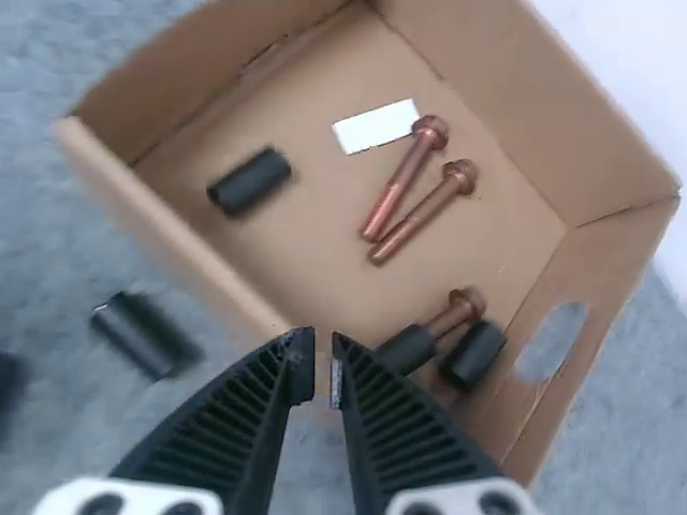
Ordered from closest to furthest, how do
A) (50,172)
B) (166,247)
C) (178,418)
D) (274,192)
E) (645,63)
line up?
(178,418) < (166,247) < (50,172) < (274,192) < (645,63)

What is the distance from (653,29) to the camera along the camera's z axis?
0.794 feet

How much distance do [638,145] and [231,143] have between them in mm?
188

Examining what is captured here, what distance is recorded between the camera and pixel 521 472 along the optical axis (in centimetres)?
17.8

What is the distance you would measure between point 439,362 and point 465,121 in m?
0.134

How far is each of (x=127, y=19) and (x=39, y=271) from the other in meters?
0.115

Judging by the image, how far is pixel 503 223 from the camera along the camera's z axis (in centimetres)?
27.0

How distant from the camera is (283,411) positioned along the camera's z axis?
0.107 meters

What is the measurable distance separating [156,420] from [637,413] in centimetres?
26.1

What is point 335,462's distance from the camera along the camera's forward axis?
21.3cm

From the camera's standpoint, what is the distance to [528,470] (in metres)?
0.177

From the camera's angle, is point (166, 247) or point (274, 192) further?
point (274, 192)

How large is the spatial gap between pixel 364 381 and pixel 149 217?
0.078 meters

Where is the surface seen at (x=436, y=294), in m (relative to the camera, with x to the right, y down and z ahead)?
(0.042, 0.019, 0.246)

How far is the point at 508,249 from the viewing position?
0.879 ft

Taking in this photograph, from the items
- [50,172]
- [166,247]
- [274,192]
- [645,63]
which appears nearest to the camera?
[166,247]

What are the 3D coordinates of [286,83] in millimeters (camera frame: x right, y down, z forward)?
(-33, -85, 234)

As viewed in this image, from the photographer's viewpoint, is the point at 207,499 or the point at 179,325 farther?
the point at 179,325

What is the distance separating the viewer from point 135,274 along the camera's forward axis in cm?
19.7

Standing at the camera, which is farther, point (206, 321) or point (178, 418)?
point (206, 321)

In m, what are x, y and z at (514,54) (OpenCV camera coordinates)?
(0.077, -0.097, 0.232)

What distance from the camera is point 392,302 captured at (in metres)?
0.235

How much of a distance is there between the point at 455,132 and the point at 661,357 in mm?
190
